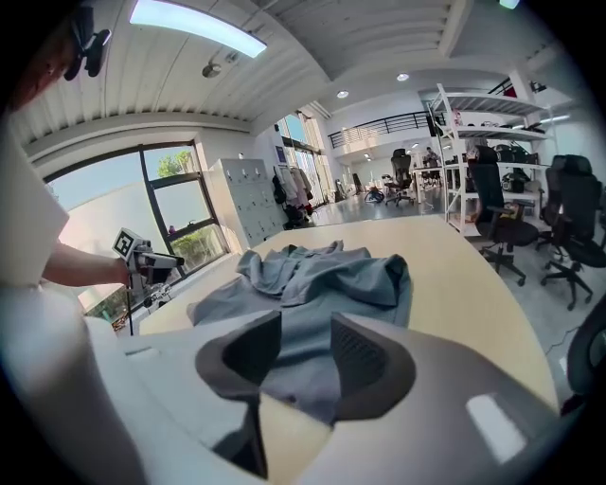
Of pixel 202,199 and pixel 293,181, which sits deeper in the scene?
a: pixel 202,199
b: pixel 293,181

b

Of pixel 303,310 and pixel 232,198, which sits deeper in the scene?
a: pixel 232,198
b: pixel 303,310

a

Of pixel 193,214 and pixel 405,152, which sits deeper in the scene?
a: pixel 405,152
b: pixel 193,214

a

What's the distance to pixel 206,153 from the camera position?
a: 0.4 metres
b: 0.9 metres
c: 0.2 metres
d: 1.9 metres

d

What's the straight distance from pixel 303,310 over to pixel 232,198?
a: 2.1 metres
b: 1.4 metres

a

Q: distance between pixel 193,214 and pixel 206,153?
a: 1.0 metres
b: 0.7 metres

a

